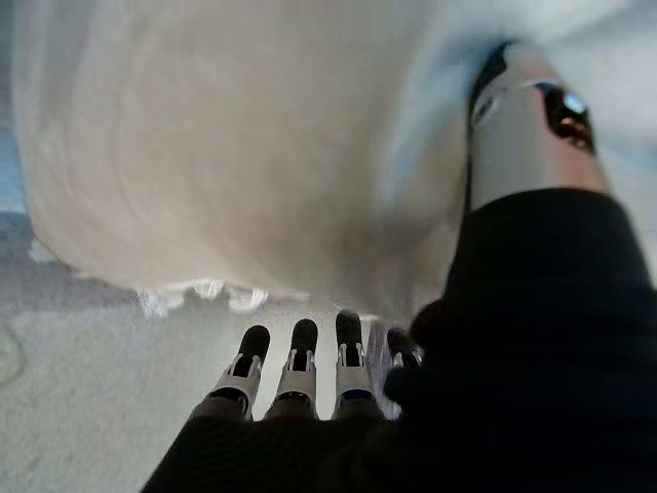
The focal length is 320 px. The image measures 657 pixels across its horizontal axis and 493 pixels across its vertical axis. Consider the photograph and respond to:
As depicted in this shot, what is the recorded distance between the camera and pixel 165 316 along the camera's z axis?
286mm

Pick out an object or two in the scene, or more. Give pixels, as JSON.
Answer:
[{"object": "cushion", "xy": [236, 154]}]
